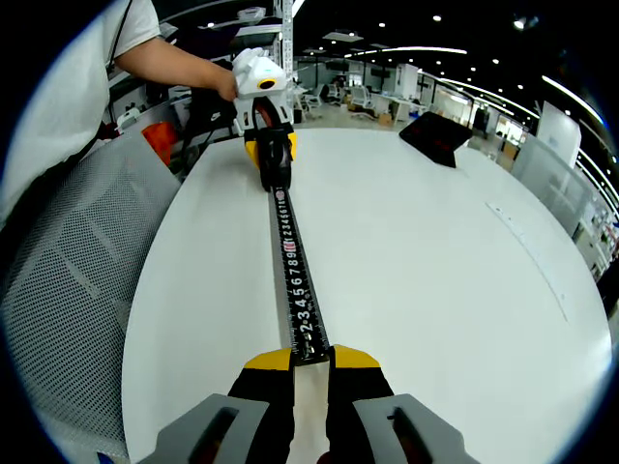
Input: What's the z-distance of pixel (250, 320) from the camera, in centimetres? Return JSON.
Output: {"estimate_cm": 15.1}
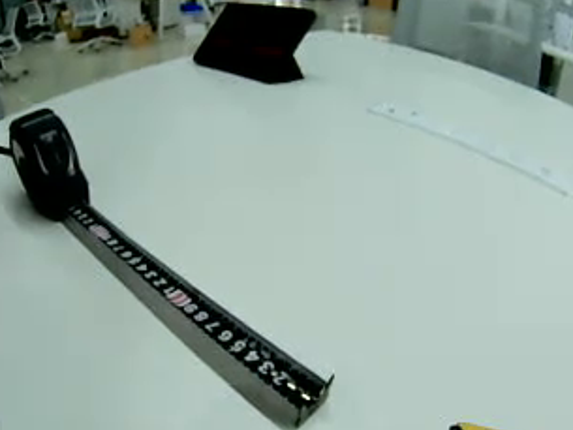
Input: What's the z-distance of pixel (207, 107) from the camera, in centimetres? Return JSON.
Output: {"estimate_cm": 51.0}
